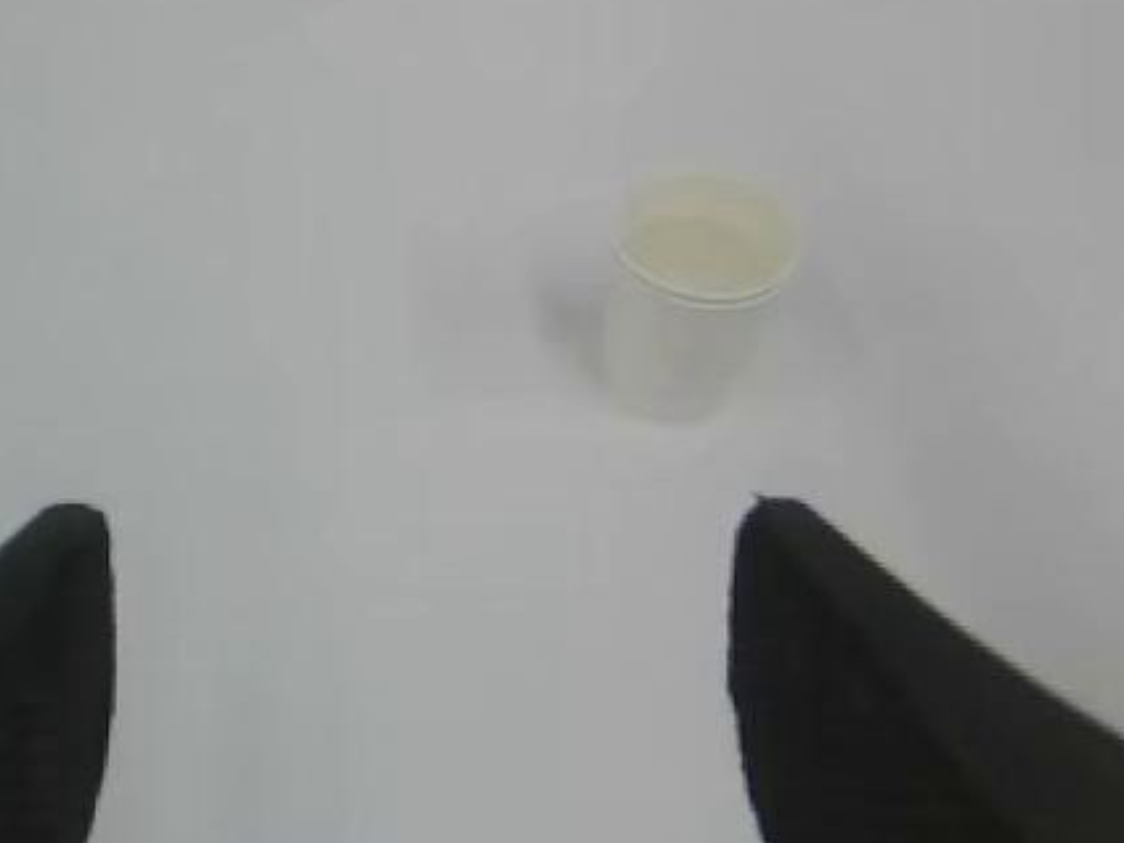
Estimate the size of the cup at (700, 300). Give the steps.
Real size ≈ 9.7 cm
Opposite edges: (687, 419), (714, 176)
Size in pixels = √((714 − 687)² + (419 − 176)²) = 244 px
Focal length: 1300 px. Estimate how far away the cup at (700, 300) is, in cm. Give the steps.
Depth = focal length × real size ÷ size in pixels = 1300 × 9.7 ÷ 244 = 51.7 cm
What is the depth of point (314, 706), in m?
0.435
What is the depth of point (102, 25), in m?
0.717
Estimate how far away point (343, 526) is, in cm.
48.6
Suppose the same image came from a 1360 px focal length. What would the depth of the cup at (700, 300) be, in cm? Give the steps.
Depth = focal length × real size ÷ size in pixels = 1360 × 9.7 ÷ 244 = 54.1 cm
